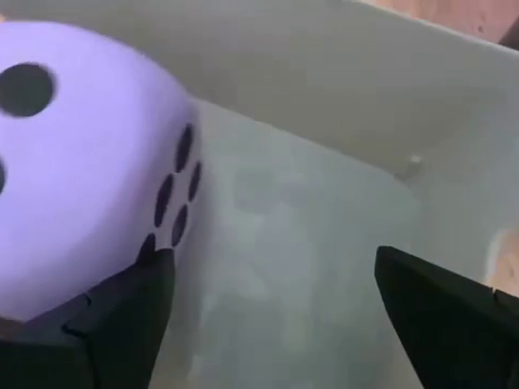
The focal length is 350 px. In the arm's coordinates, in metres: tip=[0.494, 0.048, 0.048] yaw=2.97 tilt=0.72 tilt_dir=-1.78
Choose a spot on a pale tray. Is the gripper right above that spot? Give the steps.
Pale tray: pixel (357, 97)
Going straight down, the gripper lands at: (261, 279)
Offset right in the image ≈ 0.039 m
Offset up in the image ≈ 0.071 m
Image right, in the arm's axes = (cos(yaw), sin(yaw)) = (cos(2.97), sin(2.97)) = (-0.985, 0.171)
Image up, in the arm's axes = (-sin(yaw), cos(yaw)) = (-0.171, -0.985)
Move = offset right · image right + offset up · image up = 0.039 · (-0.985, 0.171) + 0.071 · (-0.171, -0.985) = (-0.051, -0.063) m
Goal = tip + move = (0.494, 0.048) + (-0.051, -0.063) = (0.443, -0.015) m
Length of the move = √((-0.051)² + (-0.063)²) = 0.081 m
Lined up (within 0.02 m)? 0.081 ≥ 0.02, so no
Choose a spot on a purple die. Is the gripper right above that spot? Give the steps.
Purple die: pixel (34, 162)
Going straight down, the gripper lands at: (261, 279)
Offset right in the image ≈ -0.058 m
Offset up in the image ≈ 0.014 m
Image right, in the arm's axes = (cos(yaw), sin(yaw)) = (cos(2.97), sin(2.97)) = (-0.985, 0.171)
Image up, in the arm's axes = (-sin(yaw), cos(yaw)) = (-0.171, -0.985)
Move = offset right · image right + offset up · image up = -0.058 · (-0.985, 0.171) + 0.014 · (-0.171, -0.985) = (0.055, -0.024) m
Goal = tip + move = (0.494, 0.048) + (0.055, -0.024) = (0.549, 0.024) m
Length of the move = √(0.055² + (-0.024)²) = 0.060 m
Lined up (within 0.02 m)? 0.060 ≥ 0.02, so no
